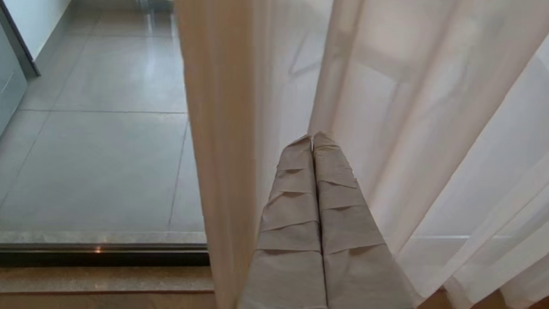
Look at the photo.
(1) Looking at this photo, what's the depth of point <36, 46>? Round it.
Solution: Depth: 170 centimeters.
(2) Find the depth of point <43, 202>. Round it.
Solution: The depth is 134 centimeters.
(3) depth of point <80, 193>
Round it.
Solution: Its depth is about 137 centimeters.
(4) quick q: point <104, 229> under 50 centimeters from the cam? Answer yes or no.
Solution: No
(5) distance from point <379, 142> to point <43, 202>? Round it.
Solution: I get 124 centimeters.
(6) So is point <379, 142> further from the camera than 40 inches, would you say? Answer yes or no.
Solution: No
